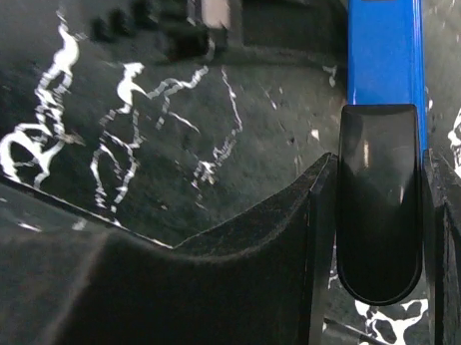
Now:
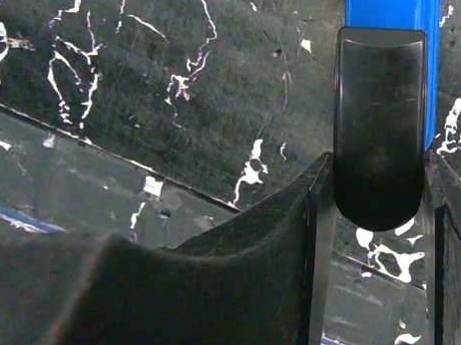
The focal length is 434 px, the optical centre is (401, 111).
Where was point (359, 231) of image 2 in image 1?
[358, 302]
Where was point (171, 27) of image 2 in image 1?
[204, 122]
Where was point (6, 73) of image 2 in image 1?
[56, 164]
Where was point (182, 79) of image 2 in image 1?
[208, 165]
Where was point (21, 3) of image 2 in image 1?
[81, 106]
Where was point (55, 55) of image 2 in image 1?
[101, 148]
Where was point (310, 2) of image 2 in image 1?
[320, 100]
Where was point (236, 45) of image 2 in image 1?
[258, 135]
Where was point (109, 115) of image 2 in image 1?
[140, 198]
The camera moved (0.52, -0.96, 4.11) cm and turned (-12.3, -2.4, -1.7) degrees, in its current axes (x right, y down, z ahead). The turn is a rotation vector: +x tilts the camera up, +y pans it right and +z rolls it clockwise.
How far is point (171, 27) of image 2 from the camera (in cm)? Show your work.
In image 1: (204, 122)
Lens distortion: small
Corrected for the turn = (204, 122) rotated by (12.3, 2.4, 1.7) degrees = (223, 23)
Shift in x = 223 − 171 = 52 px
Pixels from centre = 223 − 401 = -178 px
Depth = (focal length × move right − pixels from centre × move ahead) / shift = (434 × 0.52 − (-178) × 4.11) / 52 = (225.68 − (-731.58)) / 52 = 957.26 / 52 = 18.4 cm
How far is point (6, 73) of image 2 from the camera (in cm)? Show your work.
In image 1: (56, 164)
Lens distortion: too large to triangulate
Depth by eye ≈ 19.5 cm
